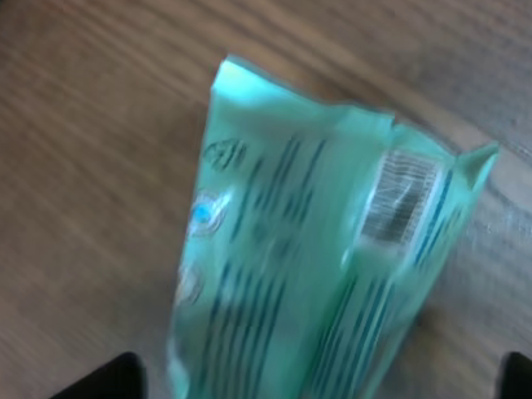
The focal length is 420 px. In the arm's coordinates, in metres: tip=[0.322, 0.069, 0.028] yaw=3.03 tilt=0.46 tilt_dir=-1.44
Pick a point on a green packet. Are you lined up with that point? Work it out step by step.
Green packet: at (335, 196)
Spot straight below the gripper: (312, 369)
Offset right in the image ≈ 0.004 m
Offset up in the image ≈ 0.042 m
Image right, in the arm's axes = (cos(yaw), sin(yaw)) = (cos(3.03), sin(3.03)) = (-0.994, 0.111)
Image up, in the arm's axes = (-sin(yaw), cos(yaw)) = (-0.111, -0.994)
Move = offset right × image right + offset up × image up = 0.004 × (-0.994, 0.111) + 0.042 × (-0.111, -0.994) = (-0.009, -0.041) m
Target = tip + move = (0.322, 0.069) + (-0.009, -0.041) = (0.313, 0.028) m
Distance to move = √((-0.009)² + (-0.041)²) = 0.042 m
Lined up (within 0.02 m)? 0.042 ≥ 0.02, so no
